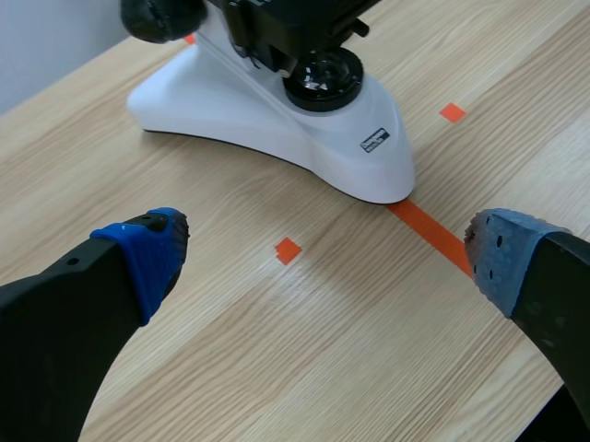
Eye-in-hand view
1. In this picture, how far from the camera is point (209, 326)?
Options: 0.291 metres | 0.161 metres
0.291 metres
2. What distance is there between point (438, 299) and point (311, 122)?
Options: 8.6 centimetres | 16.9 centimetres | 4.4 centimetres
16.9 centimetres
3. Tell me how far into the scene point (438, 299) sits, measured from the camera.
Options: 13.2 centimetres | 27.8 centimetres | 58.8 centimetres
27.8 centimetres
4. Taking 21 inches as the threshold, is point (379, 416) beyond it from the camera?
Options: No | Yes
No
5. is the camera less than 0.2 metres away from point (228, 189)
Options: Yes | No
No
